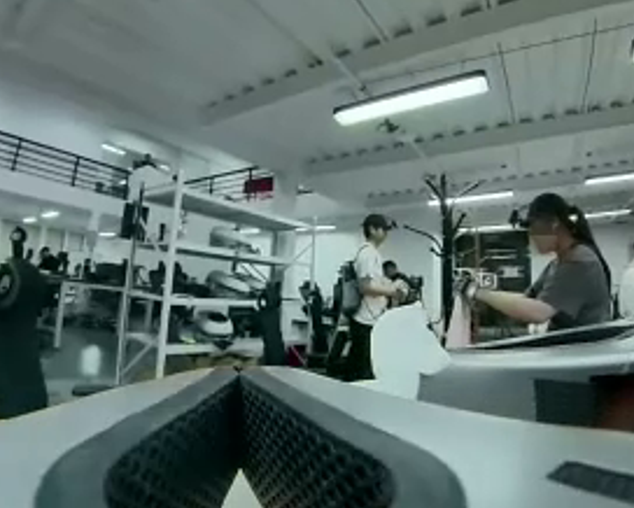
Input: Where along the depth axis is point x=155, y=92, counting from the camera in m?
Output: About 2.61 metres.
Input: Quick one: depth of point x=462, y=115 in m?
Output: About 3.25 metres.
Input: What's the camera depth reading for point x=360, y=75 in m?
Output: About 2.34 metres.
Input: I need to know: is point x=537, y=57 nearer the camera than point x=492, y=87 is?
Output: Yes.
